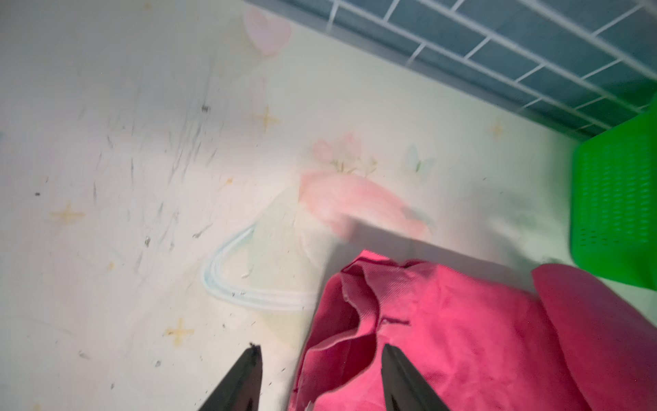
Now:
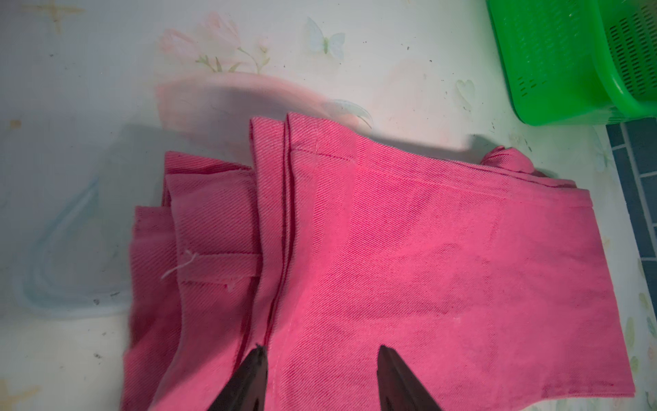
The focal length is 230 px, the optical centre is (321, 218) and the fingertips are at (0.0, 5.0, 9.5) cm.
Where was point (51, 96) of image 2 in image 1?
[249, 168]
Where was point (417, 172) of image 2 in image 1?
[473, 287]
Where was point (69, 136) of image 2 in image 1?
[250, 194]
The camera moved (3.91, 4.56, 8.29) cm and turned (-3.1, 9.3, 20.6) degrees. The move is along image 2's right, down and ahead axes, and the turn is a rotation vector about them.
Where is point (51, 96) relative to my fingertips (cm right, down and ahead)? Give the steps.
Match in image 1: (249, 168)
Lens distortion: small
Corrected for the turn = (249, 168) rotated by (3.1, -9.3, -20.6) degrees = (188, 189)
Disparity in x = 188 - 51 = 137 px
Pixels from centre = 188 - 321 = -133 px
Depth = (focal length * move right - pixels from centre * move ahead) / disparity = (230 * 3.91 - (-133) * 8.29) / 137 = (899.3 - (-1102.57)) / 137 = 2001.87 / 137 = 14.6 cm
Right of the camera: about -17.1 cm
Down from the camera: about -7.4 cm
From the fingertips = (right, down, depth) - fingertips = (-17.1, -7.4, 14.6) - (0.0, 5.0, 9.5) = (-17.1, -12.4, 5.1) cm
Would the fingertips close on that exact spot? no
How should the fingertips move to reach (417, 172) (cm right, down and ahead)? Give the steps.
Match in image 1: (473, 287)
Lens distortion: small, but non-square pixels can throw off triangulation
Depth: about 18.5 cm
Right of the camera: about 7.8 cm
Down from the camera: about -3.5 cm
From the fingertips = (right, down, depth) - fingertips = (7.8, -3.5, 18.5) - (0.0, 5.0, 9.5) = (7.8, -8.5, 9.0) cm
Would the fingertips close on that exact spot? no
